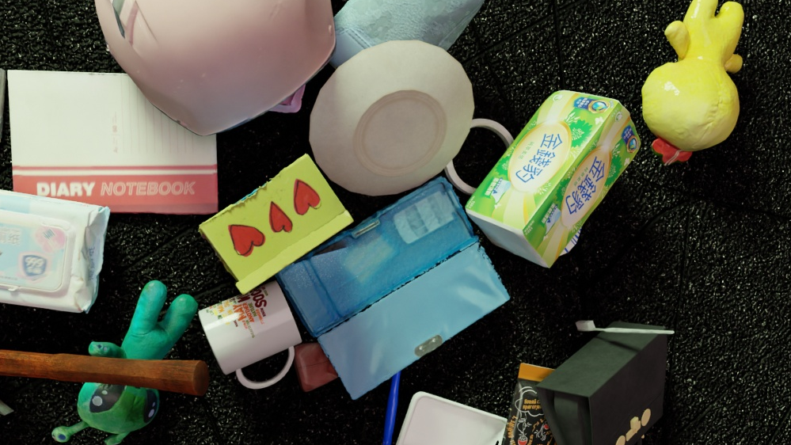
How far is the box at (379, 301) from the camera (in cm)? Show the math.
Endpoints: (304, 328), (471, 223)
Actual span ≈ 22.9 cm
Span in pixels = √((471 - 304)² + (328 - 223)²) = 197 px
Focal length ≈ 730 px
Depth = focal length · actual span / span in pixels = 730 · 22.9 / 197 = 84.9 cm
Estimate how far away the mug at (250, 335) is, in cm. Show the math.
Endpoints: (234, 296), (271, 385)
Actual span ≈ 10.6 cm
Span in pixels = √((271 - 234)² + (385 - 296)²) = 96 px
Depth = focal length · actual span / span in pixels = 730 · 10.6 / 96 = 80.6 cm
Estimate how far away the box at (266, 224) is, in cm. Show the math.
Endpoints: (220, 260), (330, 186)
Actual span ≈ 13.2 cm
Span in pixels = √((330 - 220)² + (260 - 186)²) = 133 px
Depth = focal length · actual span / span in pixels = 730 · 13.2 / 133 = 72.5 cm
